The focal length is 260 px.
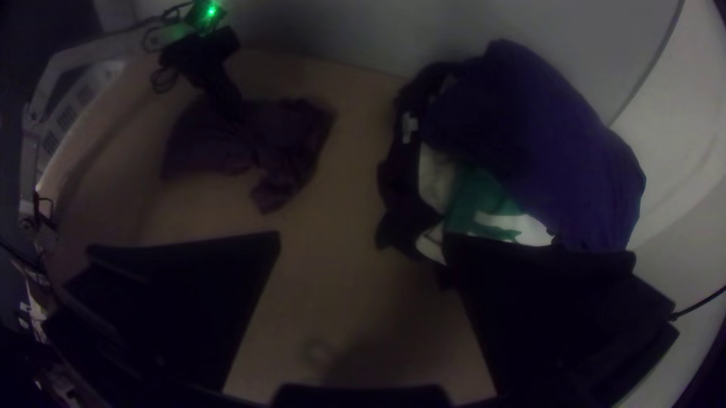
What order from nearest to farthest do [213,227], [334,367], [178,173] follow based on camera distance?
[334,367] < [213,227] < [178,173]

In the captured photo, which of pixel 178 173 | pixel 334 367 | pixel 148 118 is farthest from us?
pixel 148 118

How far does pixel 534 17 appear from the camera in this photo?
40.1 cm

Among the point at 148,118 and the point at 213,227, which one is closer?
the point at 213,227

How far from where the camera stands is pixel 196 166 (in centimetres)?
37.1

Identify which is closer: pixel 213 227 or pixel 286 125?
pixel 213 227

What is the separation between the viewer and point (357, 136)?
431 millimetres

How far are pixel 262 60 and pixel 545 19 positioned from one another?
2.177 feet

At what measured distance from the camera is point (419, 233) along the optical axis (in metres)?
0.271

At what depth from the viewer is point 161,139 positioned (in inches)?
15.55

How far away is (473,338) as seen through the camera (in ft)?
0.862

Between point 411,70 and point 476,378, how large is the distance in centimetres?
67.0

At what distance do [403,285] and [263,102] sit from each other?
0.397m

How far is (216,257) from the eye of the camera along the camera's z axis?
0.194 ft

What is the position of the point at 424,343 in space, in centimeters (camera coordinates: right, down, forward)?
(7.4, 20.7, 26.0)

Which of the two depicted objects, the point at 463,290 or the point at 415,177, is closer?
the point at 463,290

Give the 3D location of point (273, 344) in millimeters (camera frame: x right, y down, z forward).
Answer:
(-107, 203, 245)

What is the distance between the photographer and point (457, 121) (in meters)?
0.206

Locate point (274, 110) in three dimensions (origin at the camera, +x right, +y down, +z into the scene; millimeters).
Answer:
(-159, -111, 432)

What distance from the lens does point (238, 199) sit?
347mm

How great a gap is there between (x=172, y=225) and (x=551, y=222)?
0.480m

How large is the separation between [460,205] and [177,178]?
42.1cm

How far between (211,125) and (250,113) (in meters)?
0.083
